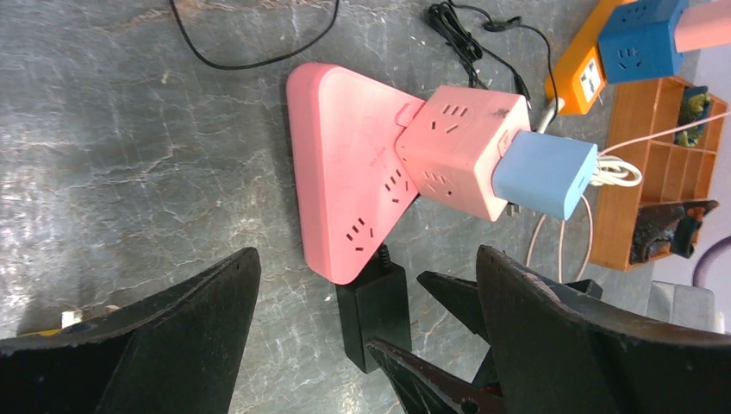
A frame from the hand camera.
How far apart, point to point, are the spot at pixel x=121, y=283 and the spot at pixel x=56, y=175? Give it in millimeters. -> about 61mm
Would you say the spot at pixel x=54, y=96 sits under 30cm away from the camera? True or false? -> true
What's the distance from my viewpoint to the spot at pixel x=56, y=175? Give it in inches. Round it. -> about 7in
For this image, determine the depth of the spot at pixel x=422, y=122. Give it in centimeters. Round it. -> about 23cm
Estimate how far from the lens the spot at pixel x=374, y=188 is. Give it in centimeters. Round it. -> about 24cm
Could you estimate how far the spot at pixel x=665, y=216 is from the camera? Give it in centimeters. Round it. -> about 46cm
